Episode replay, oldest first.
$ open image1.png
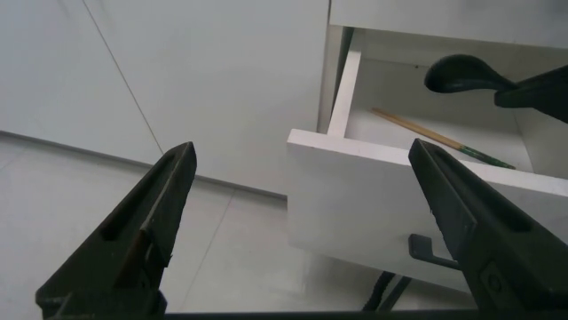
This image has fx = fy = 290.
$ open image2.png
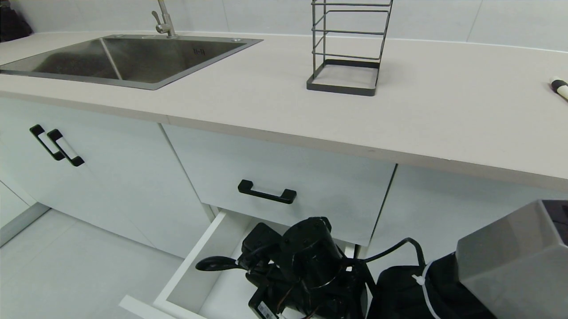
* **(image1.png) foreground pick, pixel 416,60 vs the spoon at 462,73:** the spoon at 462,73
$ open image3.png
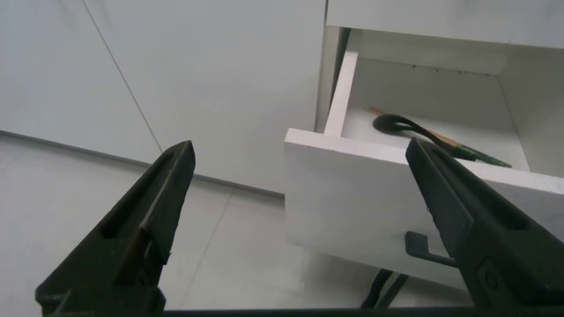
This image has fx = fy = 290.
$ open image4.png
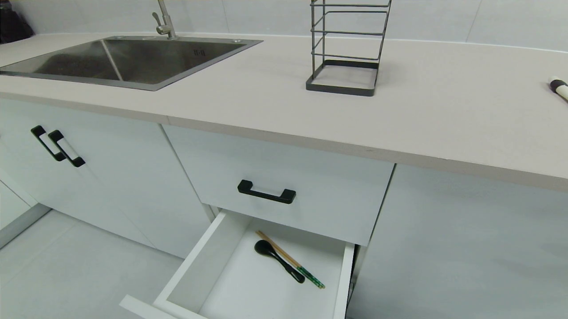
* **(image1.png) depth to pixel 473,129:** 499 mm
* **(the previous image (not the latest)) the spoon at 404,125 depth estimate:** 485 mm
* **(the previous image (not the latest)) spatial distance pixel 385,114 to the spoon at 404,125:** 40 mm
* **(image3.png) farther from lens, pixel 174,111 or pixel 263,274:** pixel 263,274
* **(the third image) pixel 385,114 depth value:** 505 mm
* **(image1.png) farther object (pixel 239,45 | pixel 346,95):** pixel 239,45
